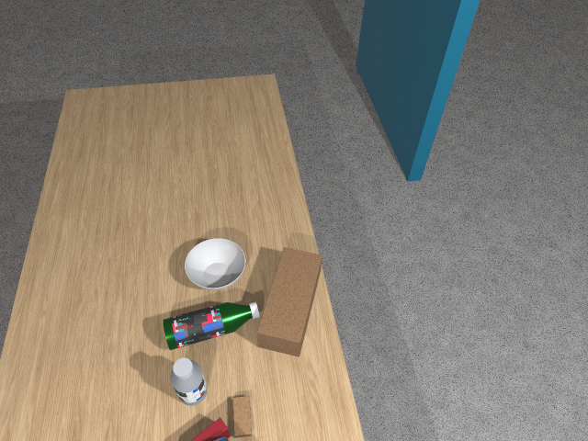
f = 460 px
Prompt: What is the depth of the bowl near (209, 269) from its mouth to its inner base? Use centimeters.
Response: 4

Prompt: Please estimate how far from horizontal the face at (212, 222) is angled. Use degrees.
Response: 0

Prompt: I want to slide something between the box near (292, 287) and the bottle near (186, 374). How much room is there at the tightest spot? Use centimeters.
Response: 11

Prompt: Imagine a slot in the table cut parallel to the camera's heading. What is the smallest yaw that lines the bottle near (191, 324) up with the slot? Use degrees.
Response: 70

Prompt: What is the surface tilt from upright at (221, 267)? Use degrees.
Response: 88

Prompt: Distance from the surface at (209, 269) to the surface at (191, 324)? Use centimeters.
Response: 16

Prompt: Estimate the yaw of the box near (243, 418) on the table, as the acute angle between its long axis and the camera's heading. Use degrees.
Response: 9

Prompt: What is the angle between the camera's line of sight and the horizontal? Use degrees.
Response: 50

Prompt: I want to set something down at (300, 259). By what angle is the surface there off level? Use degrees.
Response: 0

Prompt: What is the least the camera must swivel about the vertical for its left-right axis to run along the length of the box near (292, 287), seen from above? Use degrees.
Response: 76

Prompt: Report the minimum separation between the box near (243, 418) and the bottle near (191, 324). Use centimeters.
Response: 11

